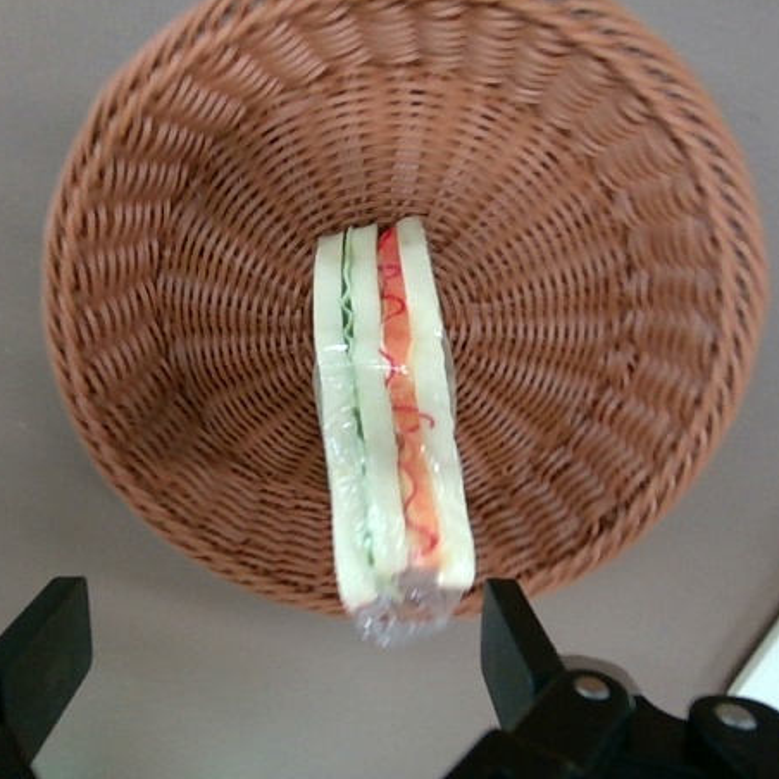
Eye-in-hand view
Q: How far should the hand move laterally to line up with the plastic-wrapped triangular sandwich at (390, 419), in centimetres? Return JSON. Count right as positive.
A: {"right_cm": 3.1}
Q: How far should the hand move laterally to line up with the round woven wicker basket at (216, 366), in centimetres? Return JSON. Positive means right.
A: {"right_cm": -4.8}
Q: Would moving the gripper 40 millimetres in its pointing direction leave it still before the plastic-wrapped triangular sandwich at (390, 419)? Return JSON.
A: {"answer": true}
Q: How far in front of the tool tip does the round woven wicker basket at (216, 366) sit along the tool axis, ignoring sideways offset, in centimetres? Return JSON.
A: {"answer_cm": 17.5}
